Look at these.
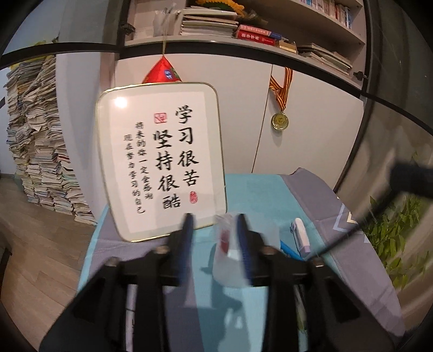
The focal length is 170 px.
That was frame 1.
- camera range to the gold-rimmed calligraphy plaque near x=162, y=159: 23.4 centimeters.
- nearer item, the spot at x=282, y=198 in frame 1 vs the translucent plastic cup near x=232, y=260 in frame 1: The translucent plastic cup near x=232, y=260 in frame 1.
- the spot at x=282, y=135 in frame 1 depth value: 58.0 centimeters.
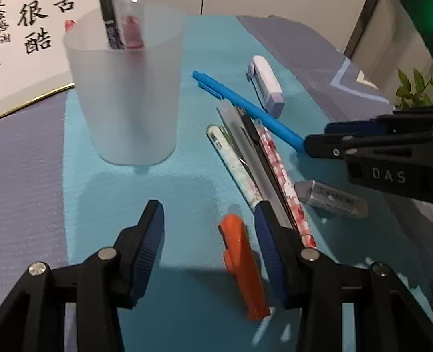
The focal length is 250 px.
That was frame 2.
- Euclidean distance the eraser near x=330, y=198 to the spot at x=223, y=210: 8.0 centimeters.
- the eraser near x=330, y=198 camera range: 16.8 centimeters.
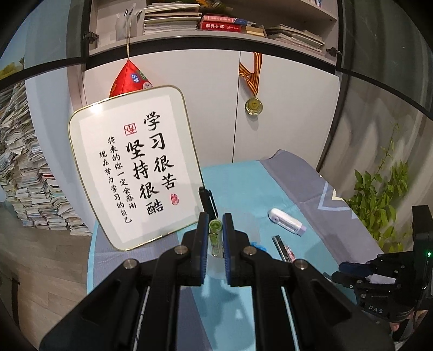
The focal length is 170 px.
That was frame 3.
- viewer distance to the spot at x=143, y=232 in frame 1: 23.7 centimeters.
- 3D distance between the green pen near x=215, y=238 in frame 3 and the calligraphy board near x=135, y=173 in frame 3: 16.7 centimeters.
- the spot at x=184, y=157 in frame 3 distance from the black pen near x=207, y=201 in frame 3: 10.9 centimeters.
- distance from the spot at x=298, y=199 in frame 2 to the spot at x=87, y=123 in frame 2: 15.4 centimeters.
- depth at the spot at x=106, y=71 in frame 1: 35.9 centimeters.
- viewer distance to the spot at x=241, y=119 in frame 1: 53.8 centimeters.
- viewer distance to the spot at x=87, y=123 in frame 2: 14.6 centimeters.
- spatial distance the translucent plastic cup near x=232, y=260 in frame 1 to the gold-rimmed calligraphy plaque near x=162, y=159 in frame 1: 16.7 centimeters.
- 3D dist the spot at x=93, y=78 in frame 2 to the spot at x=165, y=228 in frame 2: 9.8 centimeters.
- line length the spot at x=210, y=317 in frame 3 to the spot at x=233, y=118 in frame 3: 57.0 centimeters.
